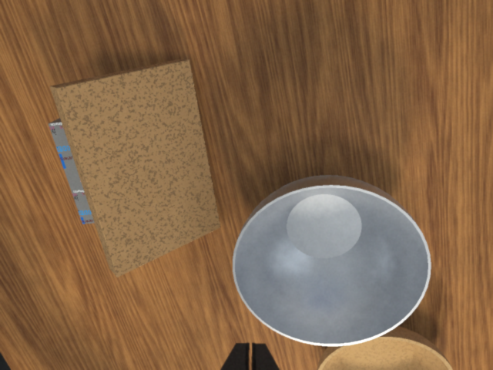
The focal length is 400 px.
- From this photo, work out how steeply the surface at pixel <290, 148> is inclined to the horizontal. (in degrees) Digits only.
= 0
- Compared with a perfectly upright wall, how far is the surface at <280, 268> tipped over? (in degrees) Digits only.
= 43
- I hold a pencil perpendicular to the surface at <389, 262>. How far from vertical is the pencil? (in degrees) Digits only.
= 54
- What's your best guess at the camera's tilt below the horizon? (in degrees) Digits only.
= 64
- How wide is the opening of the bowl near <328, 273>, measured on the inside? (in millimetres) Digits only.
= 131
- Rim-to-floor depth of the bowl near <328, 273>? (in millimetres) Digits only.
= 62
